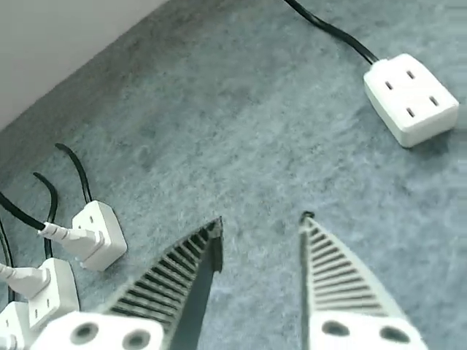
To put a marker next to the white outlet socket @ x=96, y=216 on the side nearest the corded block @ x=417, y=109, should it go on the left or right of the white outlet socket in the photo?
right
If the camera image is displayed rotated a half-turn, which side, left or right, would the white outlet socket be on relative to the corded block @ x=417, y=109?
right
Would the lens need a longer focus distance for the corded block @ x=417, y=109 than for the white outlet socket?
no
